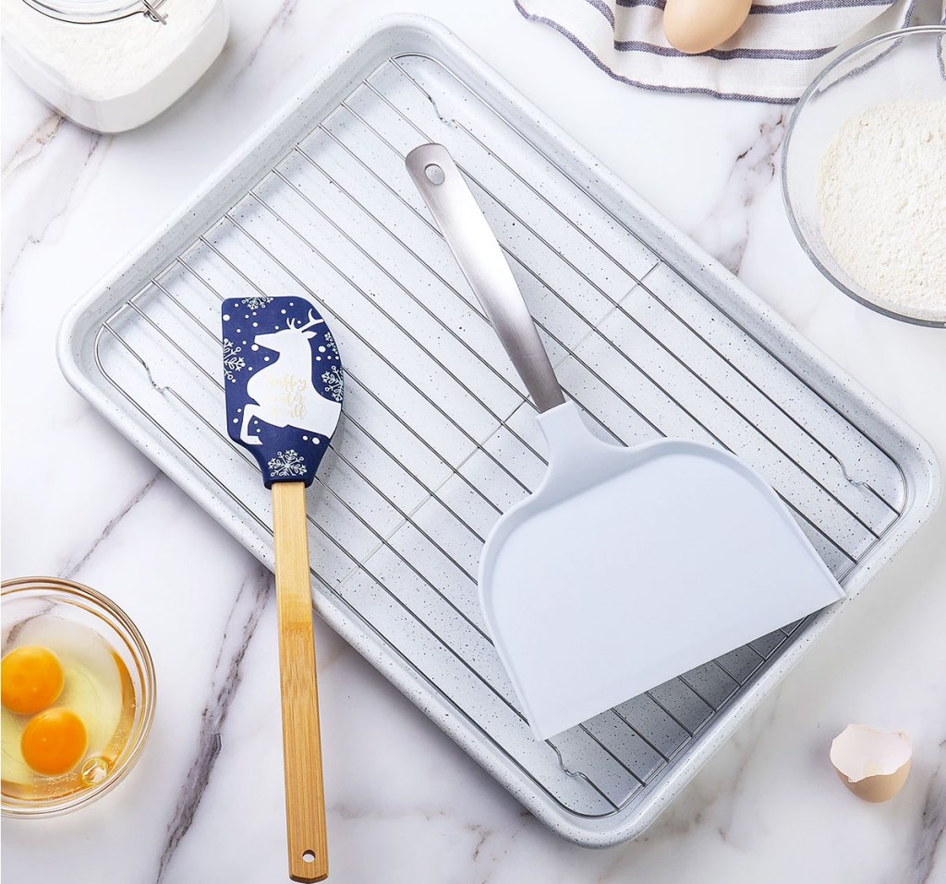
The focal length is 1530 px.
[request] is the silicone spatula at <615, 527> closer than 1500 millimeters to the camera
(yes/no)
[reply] Yes.
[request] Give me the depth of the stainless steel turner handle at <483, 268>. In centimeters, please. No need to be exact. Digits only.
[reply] 79
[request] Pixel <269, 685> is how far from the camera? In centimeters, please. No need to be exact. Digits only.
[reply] 81
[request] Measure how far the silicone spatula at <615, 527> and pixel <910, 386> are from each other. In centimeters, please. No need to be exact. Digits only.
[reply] 19
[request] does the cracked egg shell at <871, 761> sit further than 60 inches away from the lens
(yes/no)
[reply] No.
